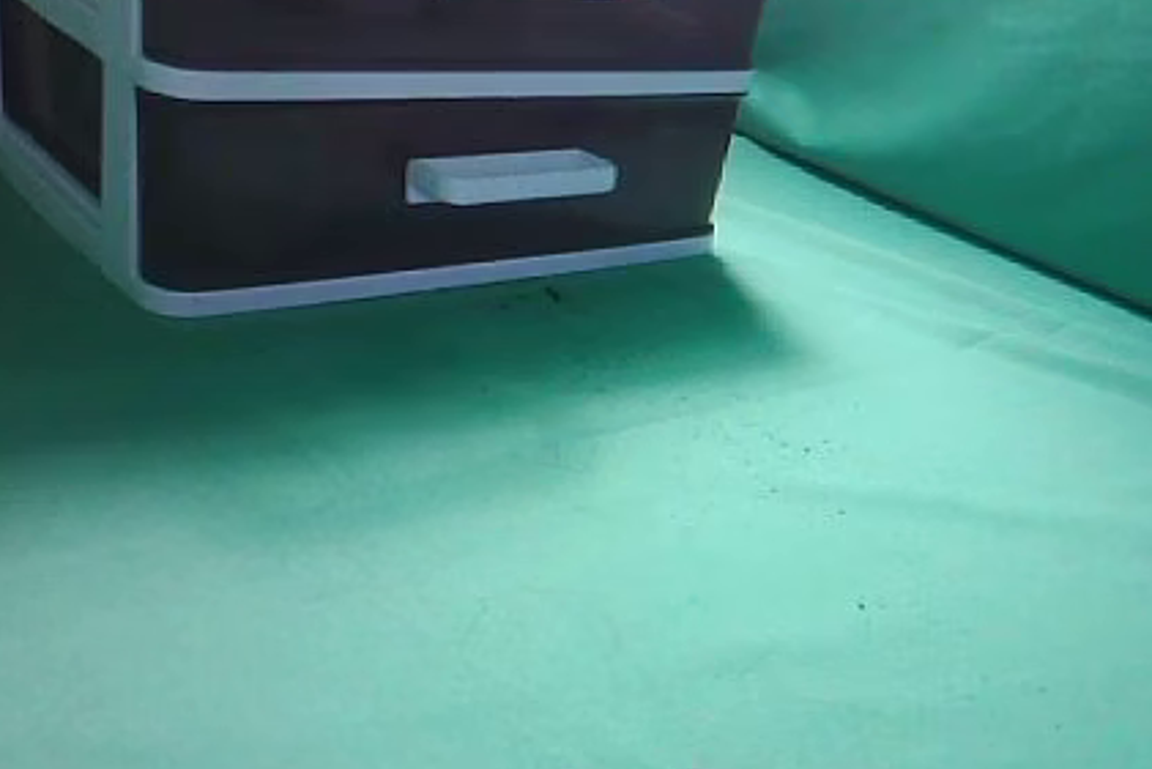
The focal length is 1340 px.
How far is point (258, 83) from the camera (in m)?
0.548
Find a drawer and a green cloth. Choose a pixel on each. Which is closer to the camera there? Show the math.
Drawer: pixel (258, 190), depth ~ 57.7 cm
Green cloth: pixel (179, 647), depth ~ 39.6 cm
Compare the depths: 39.6 < 57.7
Closer to the camera: green cloth
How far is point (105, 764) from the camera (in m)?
0.351
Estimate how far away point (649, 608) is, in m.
0.461
